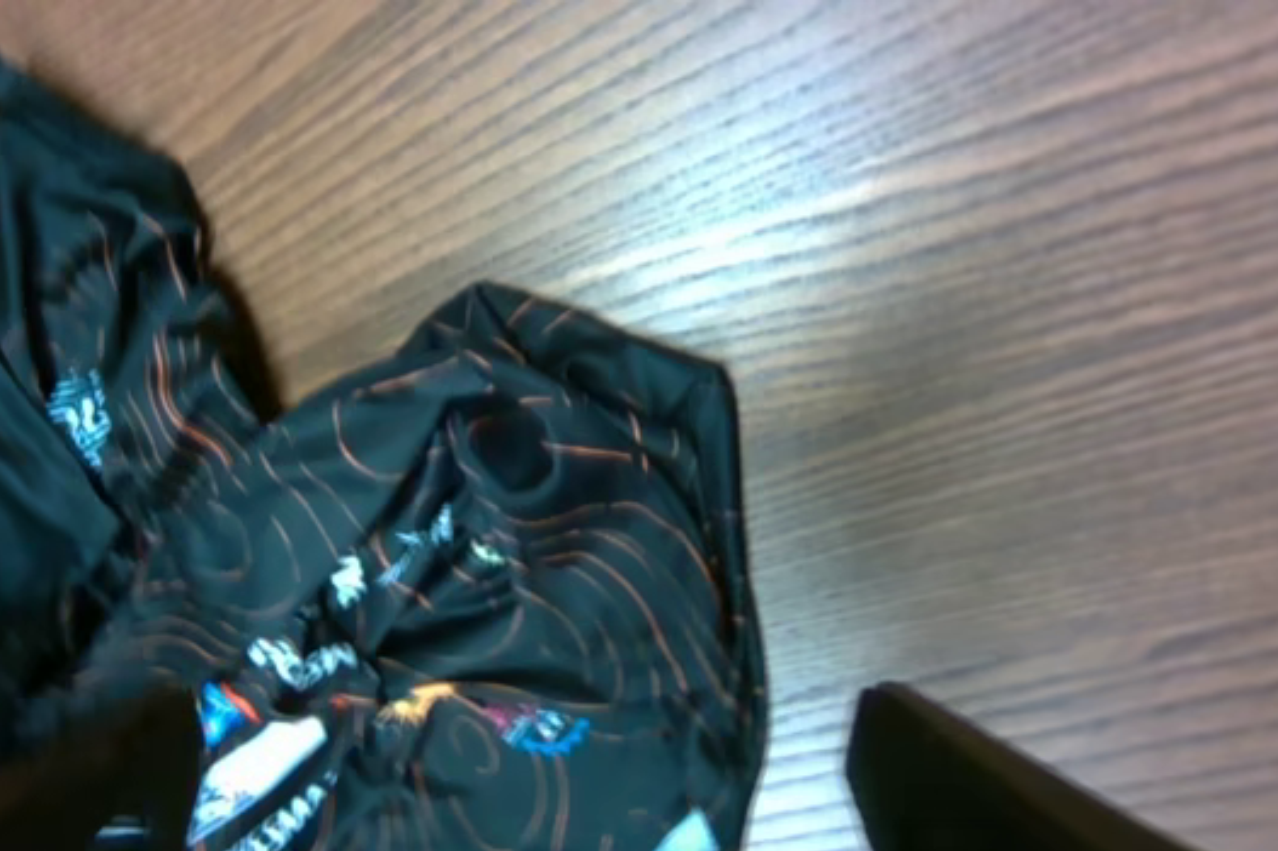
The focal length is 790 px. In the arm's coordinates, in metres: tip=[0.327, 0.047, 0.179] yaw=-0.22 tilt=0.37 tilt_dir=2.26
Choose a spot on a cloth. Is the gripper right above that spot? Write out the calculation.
Cloth: at (420, 566)
Going straight down, the gripper lands at: (686, 434)
Error right in the picture: about -0.094 m
Error up in the picture: about -0.054 m
Picture right, in the arm's axes = (cos(yaw), sin(yaw)) = (cos(-0.22), sin(-0.22)) = (0.976, -0.218)
Picture up, in the arm's axes = (-sin(yaw), cos(yaw)) = (0.218, 0.976)
Move = error right * picture right + error up * picture up = -0.094 * (0.976, -0.218) + (-0.054) * (0.218, 0.976) = (-0.104, -0.032) m
New position = tip + move = (0.327, 0.047) + (-0.104, -0.032) = (0.223, 0.015) m
Distance to move = sqrt((-0.104)^2 + (-0.032)^2) = 0.109 m
Lined up (within 0.02 m)? 0.109 >= 0.02, so no
